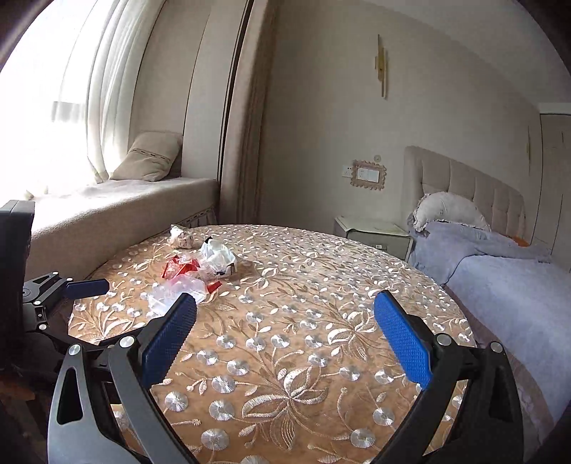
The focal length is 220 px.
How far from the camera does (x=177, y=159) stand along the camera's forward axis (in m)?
1.113

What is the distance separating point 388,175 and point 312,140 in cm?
61.5

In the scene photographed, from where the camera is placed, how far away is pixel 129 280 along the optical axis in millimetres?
326

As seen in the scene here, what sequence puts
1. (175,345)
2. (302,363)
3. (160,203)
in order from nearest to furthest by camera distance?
(175,345) → (302,363) → (160,203)

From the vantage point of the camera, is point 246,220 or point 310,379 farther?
point 246,220

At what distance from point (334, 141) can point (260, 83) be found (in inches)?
25.98

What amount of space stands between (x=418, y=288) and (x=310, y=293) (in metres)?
0.253

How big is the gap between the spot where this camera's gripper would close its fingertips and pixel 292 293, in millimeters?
248

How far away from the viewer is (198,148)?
3.566ft

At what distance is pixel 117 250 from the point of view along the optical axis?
1.342 ft

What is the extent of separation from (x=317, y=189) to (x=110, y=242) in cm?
135.0

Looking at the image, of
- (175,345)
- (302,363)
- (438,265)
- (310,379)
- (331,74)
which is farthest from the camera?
(331,74)

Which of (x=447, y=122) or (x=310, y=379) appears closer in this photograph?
(x=310, y=379)

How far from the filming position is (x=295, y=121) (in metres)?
1.390

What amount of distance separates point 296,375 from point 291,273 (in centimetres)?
24.9

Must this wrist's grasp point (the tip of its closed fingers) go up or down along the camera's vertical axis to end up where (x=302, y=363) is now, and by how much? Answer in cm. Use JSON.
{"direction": "down", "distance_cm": 11.2}

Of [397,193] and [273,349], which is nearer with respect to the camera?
[273,349]

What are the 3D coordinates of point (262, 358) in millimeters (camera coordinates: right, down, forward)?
(-26, 144, 226)

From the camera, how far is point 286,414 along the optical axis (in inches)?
6.10

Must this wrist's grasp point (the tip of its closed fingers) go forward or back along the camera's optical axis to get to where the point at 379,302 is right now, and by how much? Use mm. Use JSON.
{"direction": "back", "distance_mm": 26}

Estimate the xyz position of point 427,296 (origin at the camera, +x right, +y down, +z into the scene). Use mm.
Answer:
(301, 129, 380)

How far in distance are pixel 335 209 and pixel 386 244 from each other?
0.472 metres

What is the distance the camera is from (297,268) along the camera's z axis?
471 mm

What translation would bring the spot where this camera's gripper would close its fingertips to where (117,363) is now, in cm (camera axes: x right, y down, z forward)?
(-5.9, 0.8, -8.0)

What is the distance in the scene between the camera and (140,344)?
63 millimetres

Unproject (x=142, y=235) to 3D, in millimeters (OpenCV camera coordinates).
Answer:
(-393, 1, 517)

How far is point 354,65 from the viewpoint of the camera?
1229mm
